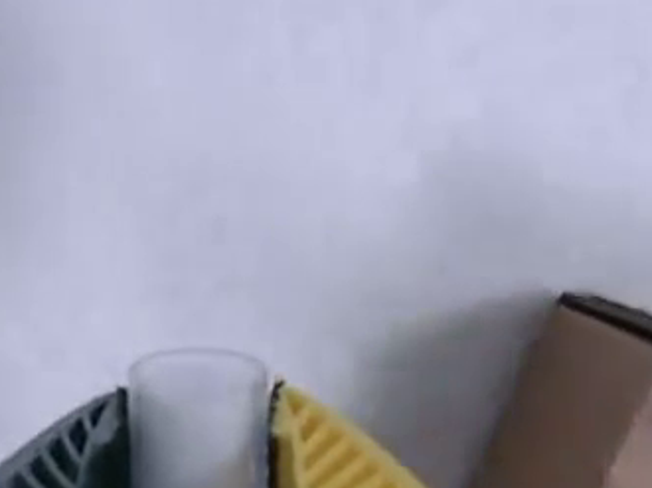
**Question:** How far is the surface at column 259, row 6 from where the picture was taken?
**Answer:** 20.2 cm

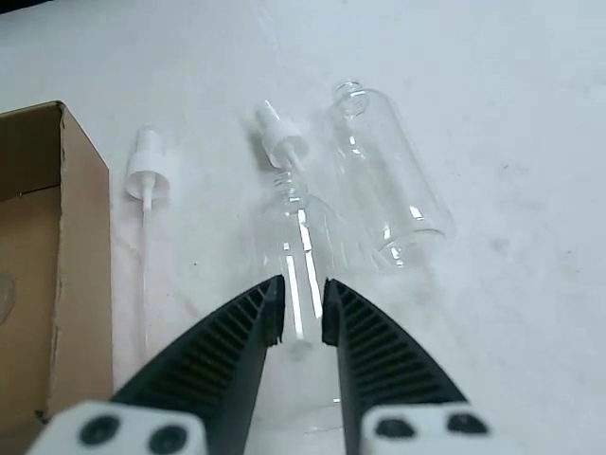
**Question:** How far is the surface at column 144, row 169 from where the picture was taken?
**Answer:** 23.1 cm

